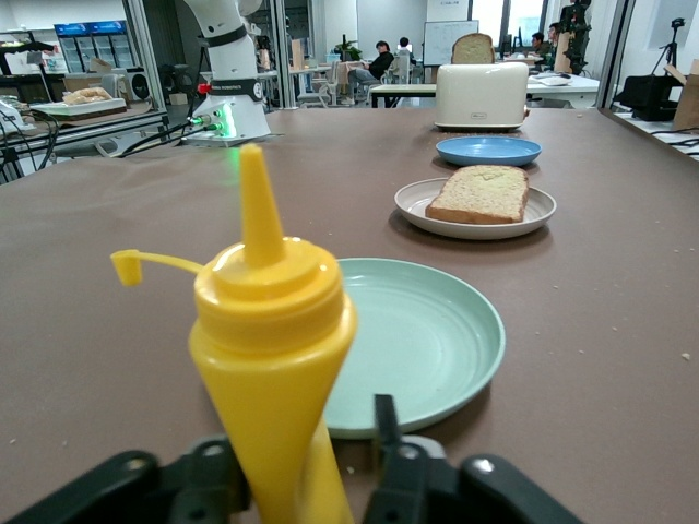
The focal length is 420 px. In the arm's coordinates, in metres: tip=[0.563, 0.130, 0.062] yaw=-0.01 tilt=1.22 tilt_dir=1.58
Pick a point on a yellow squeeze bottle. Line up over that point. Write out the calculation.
Yellow squeeze bottle: at (275, 326)
Going straight down, the gripper lands: below the picture
Offset right in the picture ≈ -0.004 m
Offset up in the picture ≈ -0.042 m (measured in the arm's xy plane; from this camera angle, the point appears above the landing spot)
Picture right, in the arm's axes = (cos(yaw), sin(yaw)) = (cos(-0.01), sin(-0.01)) = (1.000, -0.010)
Picture up, in the arm's axes = (-sin(yaw), cos(yaw)) = (0.010, 1.000)
Move = offset right * picture right + offset up * picture up = -0.004 * (1.000, -0.010) + (-0.042) * (0.010, 1.000) = (-0.004, -0.042) m
Target = tip + move = (0.563, 0.130) + (-0.004, -0.042) = (0.559, 0.088) m
Length of the move = sqrt((-0.004)^2 + (-0.042)^2) = 0.042 m
Already lined up (within 0.02 m)? 0.042 >= 0.02, so no
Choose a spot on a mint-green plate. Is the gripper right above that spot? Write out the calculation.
Mint-green plate: at (428, 348)
Going straight down, the gripper lands: below the picture
Offset right in the picture ≈ 0.064 m
Offset up in the picture ≈ 0.123 m
Picture right, in the arm's axes = (cos(yaw), sin(yaw)) = (cos(-0.01), sin(-0.01)) = (1.000, -0.010)
Picture up, in the arm's axes = (-sin(yaw), cos(yaw)) = (0.010, 1.000)
Move = offset right * picture right + offset up * picture up = 0.064 * (1.000, -0.010) + 0.123 * (0.010, 1.000) = (0.065, 0.122) m
Target = tip + move = (0.563, 0.130) + (0.065, 0.122) = (0.628, 0.252) m
Length of the move = sqrt(0.065^2 + 0.122^2) = 0.138 m
Lined up (within 0.02 m)? 0.138 >= 0.02, so no
